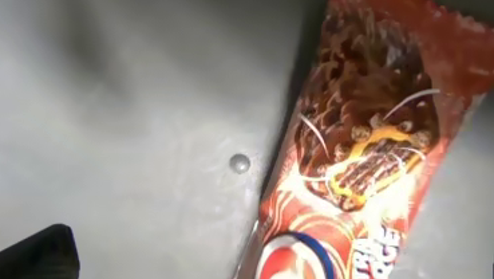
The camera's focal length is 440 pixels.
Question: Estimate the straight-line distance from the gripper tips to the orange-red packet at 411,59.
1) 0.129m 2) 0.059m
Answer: 2

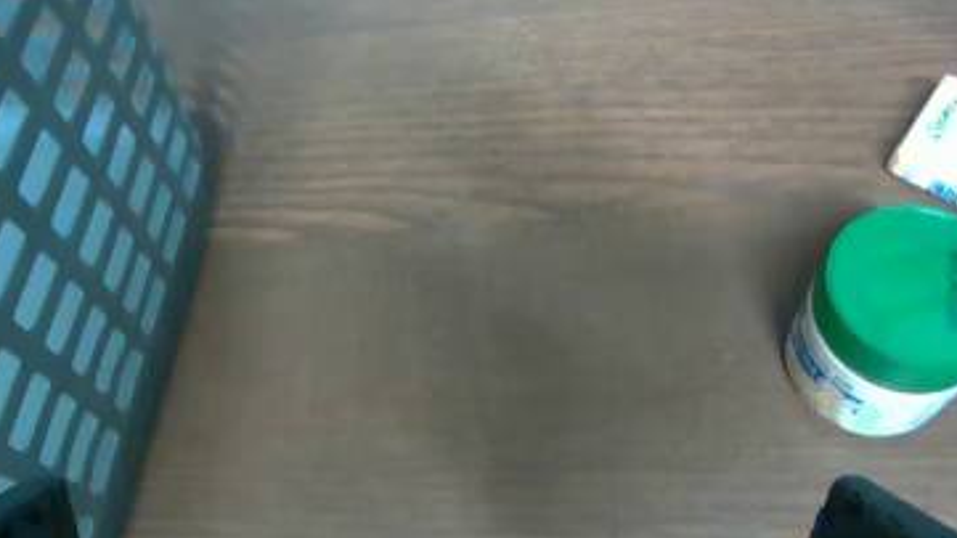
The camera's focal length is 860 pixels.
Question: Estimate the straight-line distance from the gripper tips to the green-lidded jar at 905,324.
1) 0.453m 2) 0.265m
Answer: 2

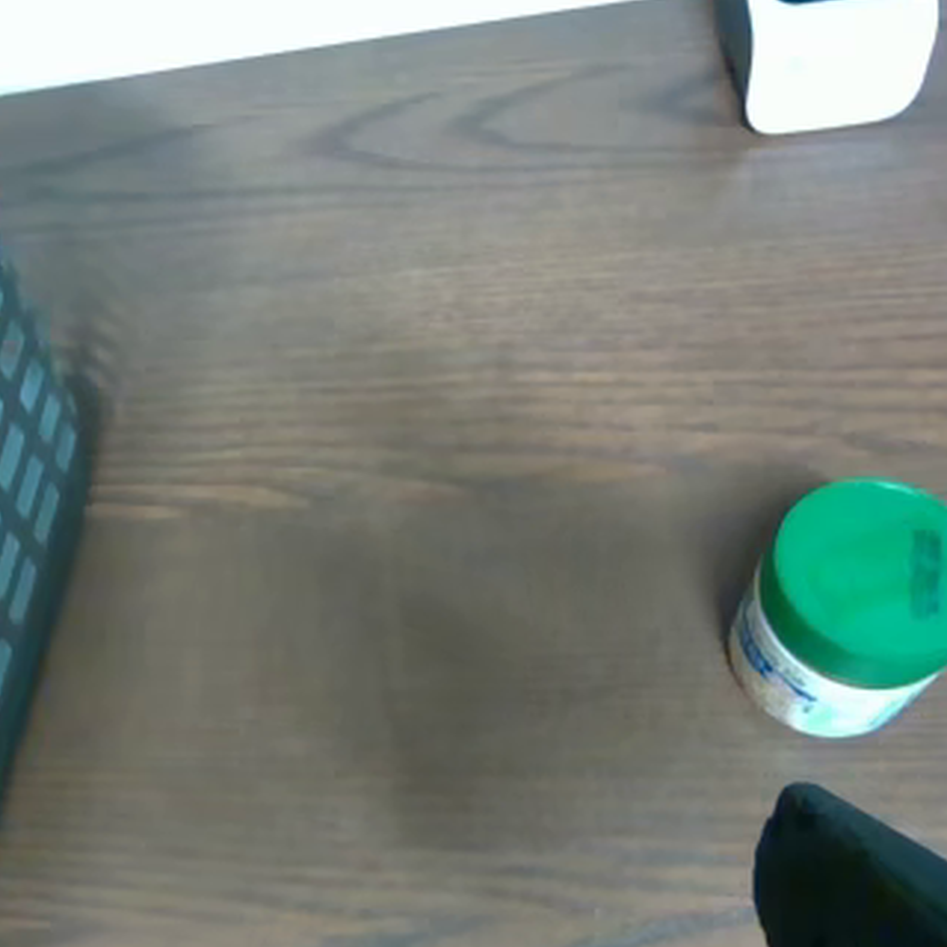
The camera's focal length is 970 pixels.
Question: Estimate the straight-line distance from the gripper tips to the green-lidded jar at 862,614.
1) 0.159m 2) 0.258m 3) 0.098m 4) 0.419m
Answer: 2

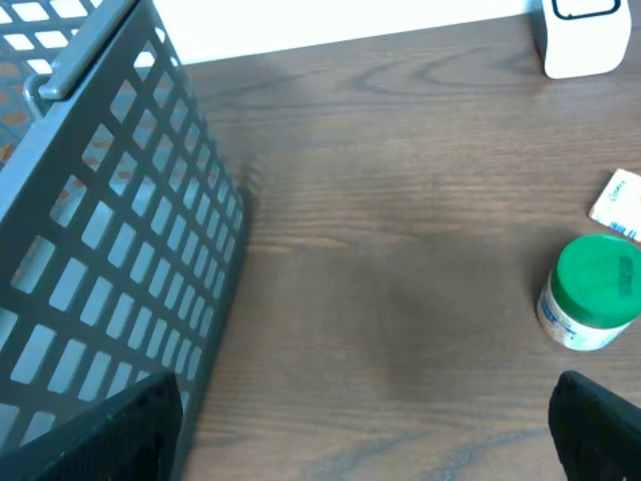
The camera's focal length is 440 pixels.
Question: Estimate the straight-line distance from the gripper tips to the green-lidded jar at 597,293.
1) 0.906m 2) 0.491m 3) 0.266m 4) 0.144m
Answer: 3

